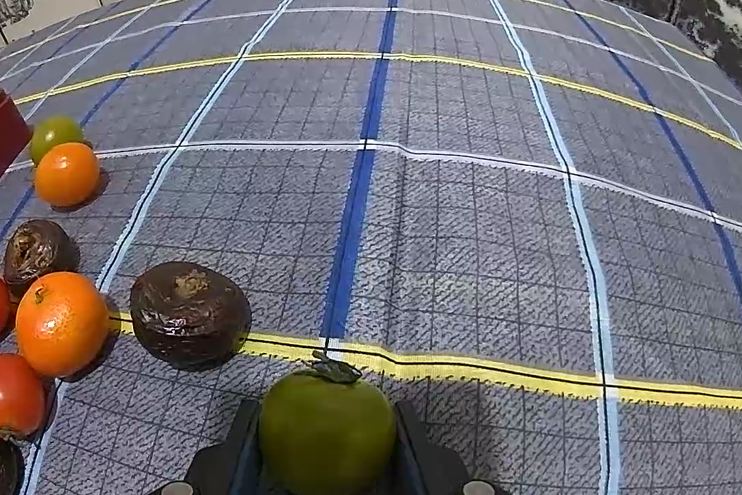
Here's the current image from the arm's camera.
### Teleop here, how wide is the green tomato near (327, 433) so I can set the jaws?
The green tomato near (327, 433): about 3.6 cm.

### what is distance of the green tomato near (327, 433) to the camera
The green tomato near (327, 433) sits about 9.7 cm away.

